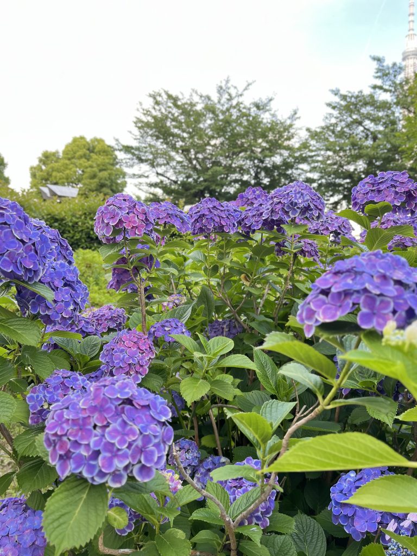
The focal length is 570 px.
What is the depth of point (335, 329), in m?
0.562
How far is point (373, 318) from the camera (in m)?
0.533
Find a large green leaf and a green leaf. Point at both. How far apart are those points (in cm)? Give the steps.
Large green leaf: pixel (300, 353), depth ≈ 57.9 cm
Green leaf: pixel (339, 454), depth ≈ 54.3 cm
Difference in the image plane ≈ 9.7 cm
Depth difference = 57.9 − 54.3 = 3.6 cm
Total distance = √(difference in the image plane² + depth difference²) = √(9.7² + 3.6²) = 10.3 cm
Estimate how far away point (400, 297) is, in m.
0.535
